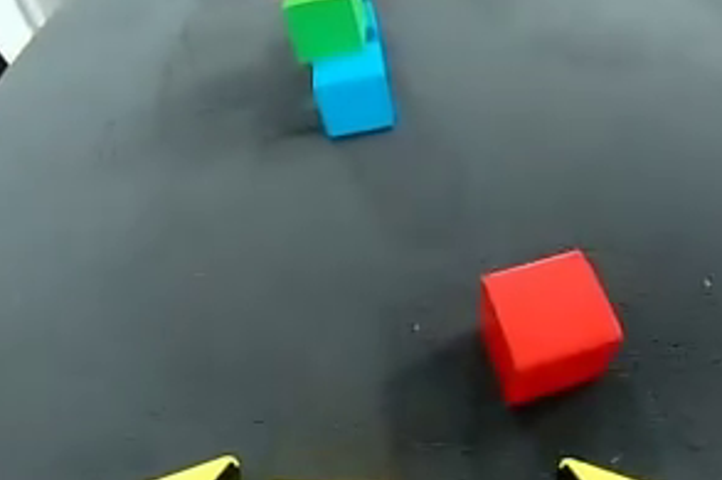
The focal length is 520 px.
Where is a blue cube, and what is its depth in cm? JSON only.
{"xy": [353, 92], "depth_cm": 20.6}
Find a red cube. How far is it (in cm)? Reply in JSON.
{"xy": [550, 323], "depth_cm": 13.1}
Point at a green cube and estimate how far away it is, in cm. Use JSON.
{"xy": [326, 16], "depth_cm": 19.5}
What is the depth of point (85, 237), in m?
0.215
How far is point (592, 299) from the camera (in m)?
0.133
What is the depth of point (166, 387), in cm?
16.6
